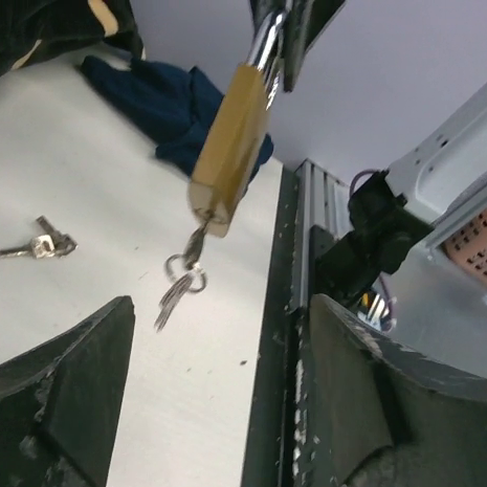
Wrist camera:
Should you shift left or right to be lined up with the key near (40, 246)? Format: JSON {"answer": "left"}
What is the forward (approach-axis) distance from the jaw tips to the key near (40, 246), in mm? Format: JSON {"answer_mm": 136}
